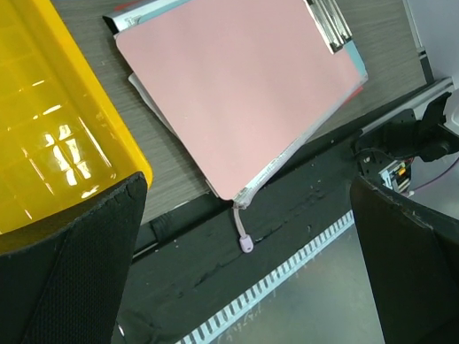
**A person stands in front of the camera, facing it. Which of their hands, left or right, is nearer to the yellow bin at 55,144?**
right

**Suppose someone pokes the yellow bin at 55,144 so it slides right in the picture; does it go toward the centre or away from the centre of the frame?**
toward the centre

